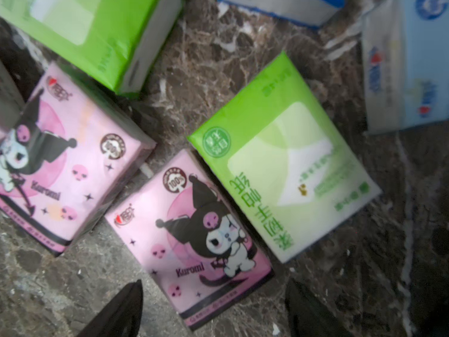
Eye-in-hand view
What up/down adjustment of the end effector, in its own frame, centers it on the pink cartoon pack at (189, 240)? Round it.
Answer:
Up 2 centimeters
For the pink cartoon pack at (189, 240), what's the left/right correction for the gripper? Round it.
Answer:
Left 1 centimeter
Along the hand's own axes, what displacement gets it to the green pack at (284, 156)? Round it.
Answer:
Right 3 centimeters; up 6 centimeters; forward 2 centimeters
